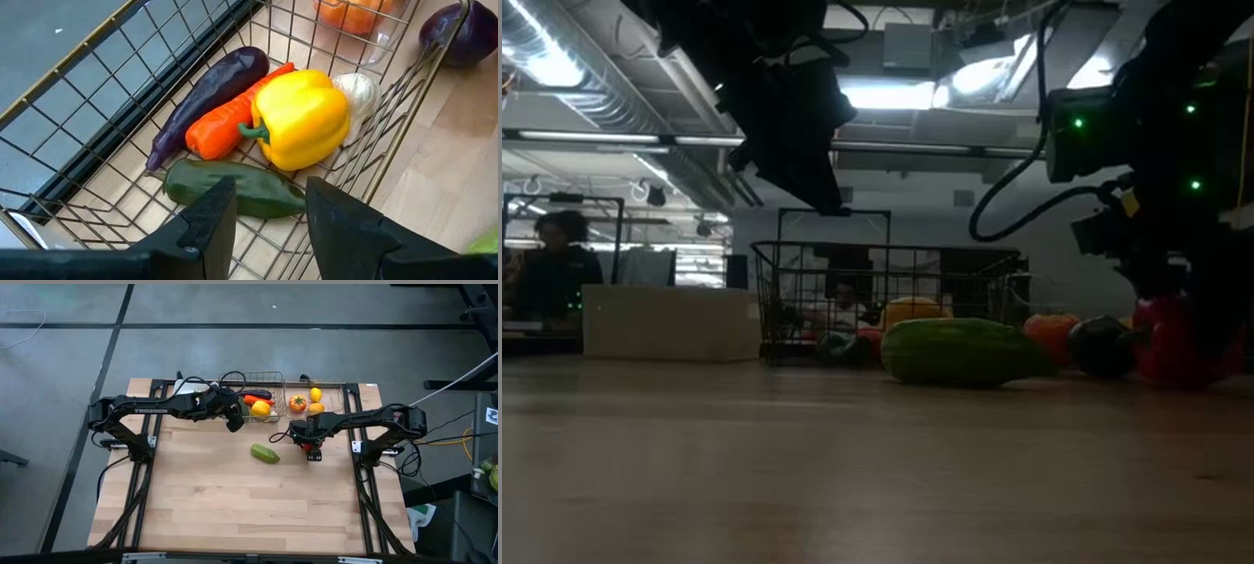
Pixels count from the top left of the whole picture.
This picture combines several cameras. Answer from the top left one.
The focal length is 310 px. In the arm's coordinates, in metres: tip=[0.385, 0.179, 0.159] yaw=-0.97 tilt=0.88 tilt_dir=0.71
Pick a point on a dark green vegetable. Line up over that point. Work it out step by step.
Dark green vegetable: pixel (266, 192)
Going straight down, the gripper lands at: (282, 263)
Error right in the image ≈ -0.010 m
Error up in the image ≈ 0.051 m
Image right, in the arm's axes = (cos(yaw), sin(yaw)) = (cos(-0.97), sin(-0.97)) = (0.565, -0.825)
Image up, in the arm's axes = (-sin(yaw), cos(yaw)) = (0.825, 0.565)
Move = error right × image right + error up × image up = -0.010 × (0.565, -0.825) + 0.051 × (0.825, 0.565) = (0.036, 0.037) m
Target = tip + move = (0.385, 0.179) + (0.036, 0.037) = (0.421, 0.216) m
Length of the move = √(0.036² + 0.037²) = 0.052 m
Lined up before moving (within 0.02 m)? 0.052 ≥ 0.02, so no
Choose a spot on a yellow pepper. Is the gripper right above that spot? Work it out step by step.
Yellow pepper: pixel (303, 116)
Going straight down, the gripper lands at: (282, 263)
Error right in the image ≈ 0.023 m
Error up in the image ≈ 0.094 m
Image right, in the arm's axes = (cos(yaw), sin(yaw)) = (cos(-0.97), sin(-0.97)) = (0.565, -0.825)
Image up, in the arm's axes = (-sin(yaw), cos(yaw)) = (0.825, 0.565)
Move = error right × image right + error up × image up = 0.023 × (0.565, -0.825) + 0.094 × (0.825, 0.565) = (0.091, 0.034) m
Target = tip + move = (0.385, 0.179) + (0.091, 0.034) = (0.476, 0.213) m
Length of the move = √(0.091² + 0.034²) = 0.097 m
Lined up (within 0.02 m)? 0.097 ≥ 0.02, so no
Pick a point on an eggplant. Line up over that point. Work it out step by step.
Eggplant: pixel (208, 91)
Going straight down, the gripper lands at: (282, 263)
Error right in the image ≈ -0.061 m
Error up in the image ≈ 0.148 m
Image right, in the arm's axes = (cos(yaw), sin(yaw)) = (cos(-0.97), sin(-0.97)) = (0.565, -0.825)
Image up, in the arm's axes = (-sin(yaw), cos(yaw)) = (0.825, 0.565)
Move = error right × image right + error up × image up = -0.061 × (0.565, -0.825) + 0.148 × (0.825, 0.565) = (0.088, 0.134) m
Target = tip + move = (0.385, 0.179) + (0.088, 0.134) = (0.473, 0.313) m
Length of the move = √(0.088² + 0.134²) = 0.160 m
Lined up before moving (within 0.02 m)? 0.160 ≥ 0.02, so no
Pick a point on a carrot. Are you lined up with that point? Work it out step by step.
Carrot: pixel (224, 125)
Going straight down, the gripper lands at: (282, 263)
Error right in the image ≈ -0.046 m
Error up in the image ≈ 0.110 m
Image right, in the arm's axes = (cos(yaw), sin(yaw)) = (cos(-0.97), sin(-0.97)) = (0.565, -0.825)
Image up, in the arm's axes = (-sin(yaw), cos(yaw)) = (0.825, 0.565)
Move = error right × image right + error up × image up = -0.046 × (0.565, -0.825) + 0.110 × (0.825, 0.565) = (0.065, 0.100) m
Target = tip + move = (0.385, 0.179) + (0.065, 0.100) = (0.450, 0.279) m
Length of the move = √(0.065² + 0.100²) = 0.119 m
Lined up (within 0.02 m)? 0.119 ≥ 0.02, so no
